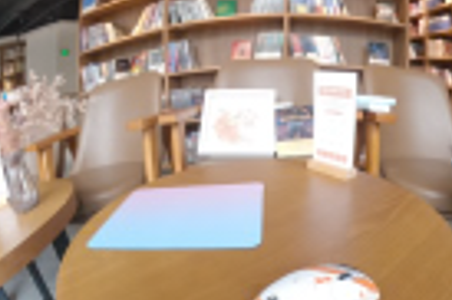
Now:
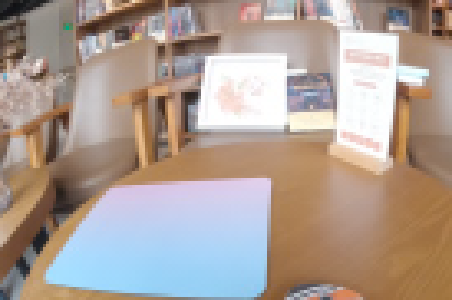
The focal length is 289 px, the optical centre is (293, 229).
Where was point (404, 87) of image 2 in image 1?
[371, 114]
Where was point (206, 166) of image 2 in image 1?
[212, 177]
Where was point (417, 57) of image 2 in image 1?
[388, 88]
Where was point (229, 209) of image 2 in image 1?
[232, 201]
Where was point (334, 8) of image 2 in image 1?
[319, 44]
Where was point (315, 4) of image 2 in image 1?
[301, 41]
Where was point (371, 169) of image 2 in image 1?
[340, 177]
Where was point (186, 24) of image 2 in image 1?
[183, 59]
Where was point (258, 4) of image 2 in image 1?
[249, 42]
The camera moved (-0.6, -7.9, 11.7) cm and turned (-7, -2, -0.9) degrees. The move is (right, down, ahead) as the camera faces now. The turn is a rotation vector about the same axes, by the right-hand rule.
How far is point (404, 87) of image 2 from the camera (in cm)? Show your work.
In image 1: (371, 114)
Lens distortion: too large to triangulate
Depth by eye ≈ 62.3 cm
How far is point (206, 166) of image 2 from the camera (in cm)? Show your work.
In image 1: (212, 177)
Lens distortion: too large to triangulate
Depth by eye ≈ 44.1 cm
